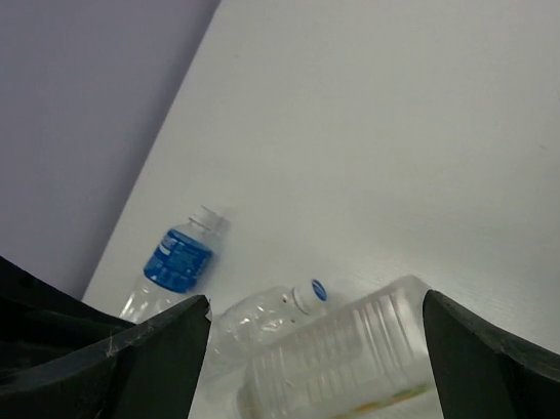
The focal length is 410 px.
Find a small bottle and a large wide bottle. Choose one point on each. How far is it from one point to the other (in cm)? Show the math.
Small bottle: at (183, 255), depth ≈ 50.2 cm
Large wide bottle: at (359, 361), depth ≈ 30.9 cm
Offset in the image plane ≈ 21.9 cm
Depth offset = 50.2 - 30.9 = 19.3 cm
Straight-line distance = sqrt(offset in the image plane^2 + depth offset^2) = sqrt(21.9^2 + 19.3^2) = 29.2 cm
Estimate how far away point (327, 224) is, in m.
0.46
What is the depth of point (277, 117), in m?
0.56
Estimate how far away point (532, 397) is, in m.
0.07
